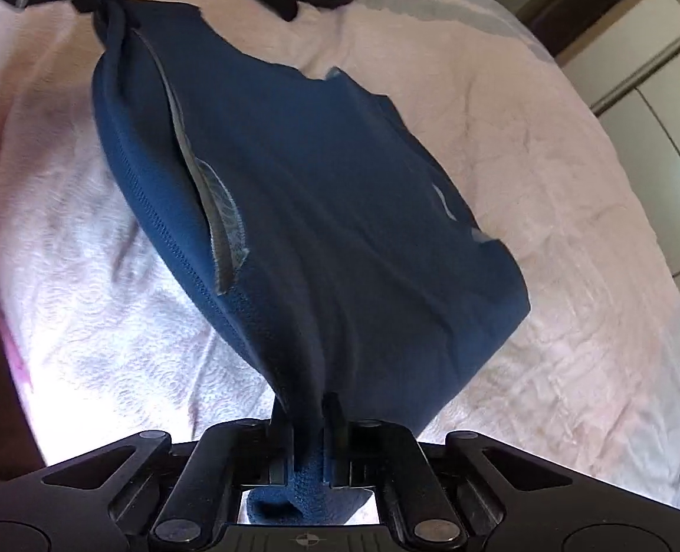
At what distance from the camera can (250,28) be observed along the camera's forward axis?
439 mm

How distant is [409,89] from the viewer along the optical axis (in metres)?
0.594

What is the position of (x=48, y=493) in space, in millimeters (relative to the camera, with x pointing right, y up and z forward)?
(-46, -34, 52)

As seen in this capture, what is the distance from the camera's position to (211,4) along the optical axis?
1.359 feet

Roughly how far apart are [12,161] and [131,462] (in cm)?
28.0

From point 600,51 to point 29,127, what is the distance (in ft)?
8.387

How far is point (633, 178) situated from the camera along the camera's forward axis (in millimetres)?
1934

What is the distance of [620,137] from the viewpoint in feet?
6.350

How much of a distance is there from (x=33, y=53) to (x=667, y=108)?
252.9 cm

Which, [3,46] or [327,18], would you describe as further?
[327,18]

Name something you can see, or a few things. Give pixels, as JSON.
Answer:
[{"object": "bed", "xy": [572, 243]}, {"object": "garment", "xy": [320, 197]}]

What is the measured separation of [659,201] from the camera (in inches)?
73.10

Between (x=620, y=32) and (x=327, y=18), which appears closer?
(x=327, y=18)

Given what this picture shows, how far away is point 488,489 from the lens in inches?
2.57

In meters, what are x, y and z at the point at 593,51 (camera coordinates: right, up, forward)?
(1.394, 1.235, 1.882)

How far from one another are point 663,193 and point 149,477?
2.525m

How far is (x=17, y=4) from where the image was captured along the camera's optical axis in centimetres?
21.1

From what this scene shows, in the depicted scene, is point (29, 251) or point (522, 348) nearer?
point (29, 251)
